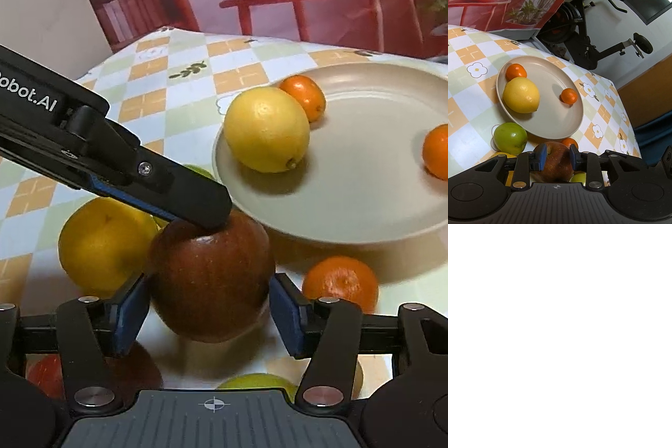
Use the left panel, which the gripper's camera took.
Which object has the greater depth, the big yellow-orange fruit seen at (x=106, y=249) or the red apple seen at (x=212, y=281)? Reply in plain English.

Out of the big yellow-orange fruit seen at (x=106, y=249) and the red apple seen at (x=212, y=281), the one further from the camera is the big yellow-orange fruit.

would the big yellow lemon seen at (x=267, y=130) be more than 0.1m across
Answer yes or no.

no

